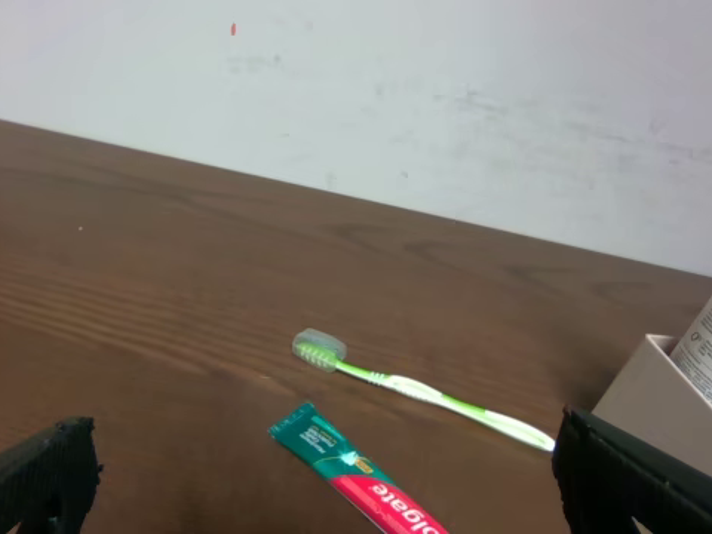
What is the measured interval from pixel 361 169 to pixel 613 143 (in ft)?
0.950

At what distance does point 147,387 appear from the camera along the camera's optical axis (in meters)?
0.299

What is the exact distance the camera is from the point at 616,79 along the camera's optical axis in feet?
1.765

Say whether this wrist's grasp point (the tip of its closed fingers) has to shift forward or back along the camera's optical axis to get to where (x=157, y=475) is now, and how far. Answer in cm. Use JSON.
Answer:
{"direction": "forward", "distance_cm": 15.7}

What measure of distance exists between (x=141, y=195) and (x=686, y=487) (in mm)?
542

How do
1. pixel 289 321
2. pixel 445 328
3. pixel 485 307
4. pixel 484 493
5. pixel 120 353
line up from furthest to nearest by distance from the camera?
pixel 485 307 > pixel 445 328 > pixel 289 321 > pixel 120 353 > pixel 484 493

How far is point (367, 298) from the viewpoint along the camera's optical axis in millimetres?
441

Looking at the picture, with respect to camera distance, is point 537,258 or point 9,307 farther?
point 537,258

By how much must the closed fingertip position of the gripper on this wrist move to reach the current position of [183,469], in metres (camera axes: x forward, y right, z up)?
(0.164, -0.087, -0.079)

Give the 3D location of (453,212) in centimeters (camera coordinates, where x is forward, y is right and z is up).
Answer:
(62.9, 12.2, 6.9)

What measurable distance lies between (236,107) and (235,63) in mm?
51

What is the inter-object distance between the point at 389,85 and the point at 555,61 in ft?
0.582

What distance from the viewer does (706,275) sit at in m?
0.647

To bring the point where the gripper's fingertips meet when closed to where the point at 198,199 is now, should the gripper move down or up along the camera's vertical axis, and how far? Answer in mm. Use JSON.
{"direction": "up", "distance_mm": 111}

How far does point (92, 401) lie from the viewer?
0.281m

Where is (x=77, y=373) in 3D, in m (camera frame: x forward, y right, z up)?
(0.296, -0.180, -0.069)

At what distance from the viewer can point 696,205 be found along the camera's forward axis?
60.2 centimetres

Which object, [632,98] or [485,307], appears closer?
[485,307]

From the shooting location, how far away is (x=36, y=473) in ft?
0.236

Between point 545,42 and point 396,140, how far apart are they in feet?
0.604

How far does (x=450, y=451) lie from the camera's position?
0.313 meters

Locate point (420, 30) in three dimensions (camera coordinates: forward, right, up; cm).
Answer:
(52.6, 6.8, 25.6)

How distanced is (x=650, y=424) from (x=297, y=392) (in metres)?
0.213

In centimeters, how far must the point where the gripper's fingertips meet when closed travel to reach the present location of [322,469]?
19.5

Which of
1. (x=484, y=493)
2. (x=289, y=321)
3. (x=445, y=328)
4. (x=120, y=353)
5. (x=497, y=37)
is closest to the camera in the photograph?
(x=484, y=493)

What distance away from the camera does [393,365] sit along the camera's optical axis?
0.372 m

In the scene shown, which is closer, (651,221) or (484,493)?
(484,493)
